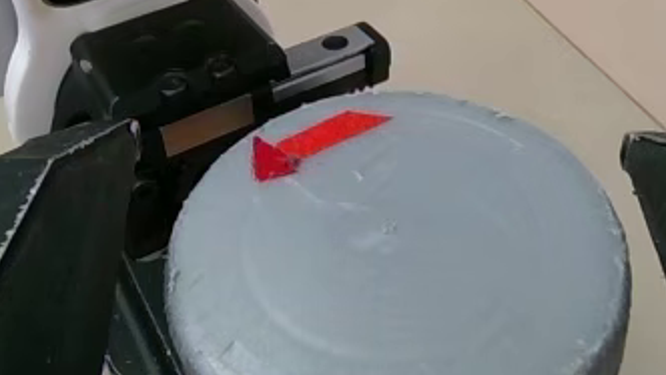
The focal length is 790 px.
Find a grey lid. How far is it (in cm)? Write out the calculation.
Pixel: (402, 309)
Endpoints: (169, 293), (628, 293)
Size in pixels = 628 - 169 = 459 px
Real size ≈ 4.8 cm
Distance = focal length × real size / size in pixels = 790 × 4.8 / 459 = 8.3 cm
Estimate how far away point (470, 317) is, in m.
0.076
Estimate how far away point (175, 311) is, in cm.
8.2
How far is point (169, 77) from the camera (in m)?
0.149
